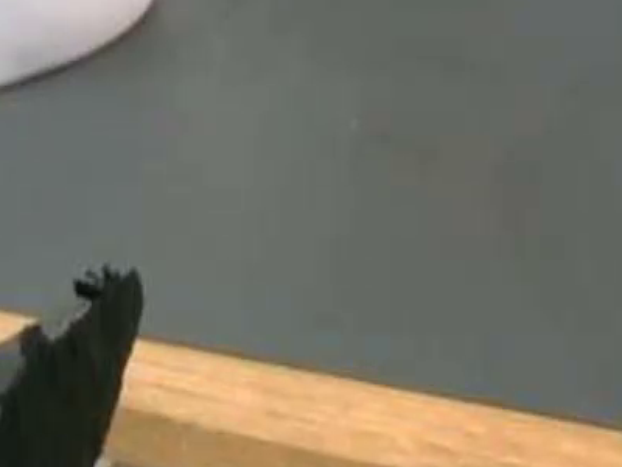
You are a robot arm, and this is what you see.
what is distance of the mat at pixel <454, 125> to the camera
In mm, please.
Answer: Roughly 395 mm
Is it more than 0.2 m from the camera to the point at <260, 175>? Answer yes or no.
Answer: Yes
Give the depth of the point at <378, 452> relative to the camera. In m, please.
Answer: Roughly 0.251 m
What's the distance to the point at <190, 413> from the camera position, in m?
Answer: Roughly 0.280 m
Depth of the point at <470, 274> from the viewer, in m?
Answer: Roughly 0.307 m
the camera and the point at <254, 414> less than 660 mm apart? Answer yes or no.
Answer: Yes
